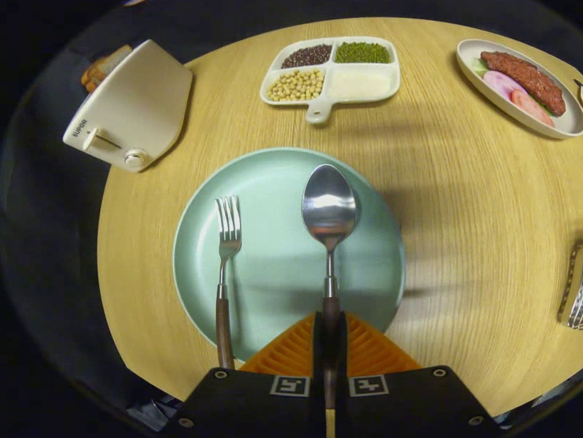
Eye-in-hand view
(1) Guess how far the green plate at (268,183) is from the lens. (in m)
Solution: ~0.220 m
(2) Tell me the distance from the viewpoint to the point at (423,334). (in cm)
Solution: ~15.4 cm
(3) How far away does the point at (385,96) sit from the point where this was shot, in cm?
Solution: ~19.2 cm
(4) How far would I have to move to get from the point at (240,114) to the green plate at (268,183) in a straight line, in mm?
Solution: ~140 mm
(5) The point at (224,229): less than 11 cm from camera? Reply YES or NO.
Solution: NO
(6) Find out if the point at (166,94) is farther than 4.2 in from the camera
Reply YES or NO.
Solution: YES
